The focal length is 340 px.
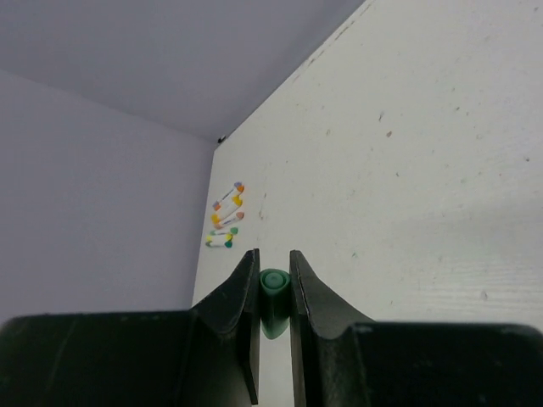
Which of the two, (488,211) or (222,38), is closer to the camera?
(488,211)

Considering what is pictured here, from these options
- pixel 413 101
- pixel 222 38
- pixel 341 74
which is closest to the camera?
pixel 413 101

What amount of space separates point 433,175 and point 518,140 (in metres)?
0.066

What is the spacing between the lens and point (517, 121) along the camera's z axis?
0.226 meters

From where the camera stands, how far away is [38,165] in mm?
684

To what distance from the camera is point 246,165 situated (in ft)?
2.129

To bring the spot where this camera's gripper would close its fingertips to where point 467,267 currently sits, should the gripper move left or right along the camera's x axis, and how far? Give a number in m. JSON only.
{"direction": "right", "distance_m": 0.135}

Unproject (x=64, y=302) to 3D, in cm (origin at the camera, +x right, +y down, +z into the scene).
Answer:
(-42.5, 18.6, 65.8)

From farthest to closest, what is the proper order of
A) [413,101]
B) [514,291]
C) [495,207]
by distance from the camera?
[413,101] > [495,207] > [514,291]

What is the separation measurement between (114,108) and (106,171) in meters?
0.149

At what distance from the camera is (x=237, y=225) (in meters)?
0.619

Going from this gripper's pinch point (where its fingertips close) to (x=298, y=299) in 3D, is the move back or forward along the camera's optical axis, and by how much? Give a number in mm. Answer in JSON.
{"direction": "back", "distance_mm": 54}

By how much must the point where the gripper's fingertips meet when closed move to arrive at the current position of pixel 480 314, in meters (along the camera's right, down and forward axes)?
(0.135, 0.052, 0.069)

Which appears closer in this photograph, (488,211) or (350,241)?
(488,211)

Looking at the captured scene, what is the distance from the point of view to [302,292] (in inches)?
3.93

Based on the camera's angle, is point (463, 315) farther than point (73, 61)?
No

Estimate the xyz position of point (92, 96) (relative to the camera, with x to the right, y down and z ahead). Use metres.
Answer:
(-0.408, -0.248, 0.727)

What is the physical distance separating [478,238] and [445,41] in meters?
0.182

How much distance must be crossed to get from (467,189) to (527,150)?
1.77 inches

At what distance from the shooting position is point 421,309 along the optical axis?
0.257 meters

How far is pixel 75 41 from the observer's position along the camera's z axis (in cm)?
56.9

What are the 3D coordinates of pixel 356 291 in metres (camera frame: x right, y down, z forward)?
(0.075, 0.079, 0.320)

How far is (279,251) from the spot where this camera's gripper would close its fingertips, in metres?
0.318

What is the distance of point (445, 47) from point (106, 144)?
2.352 ft

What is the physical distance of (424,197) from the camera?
0.911 feet

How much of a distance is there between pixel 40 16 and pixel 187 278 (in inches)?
22.25

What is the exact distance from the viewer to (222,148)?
0.811m
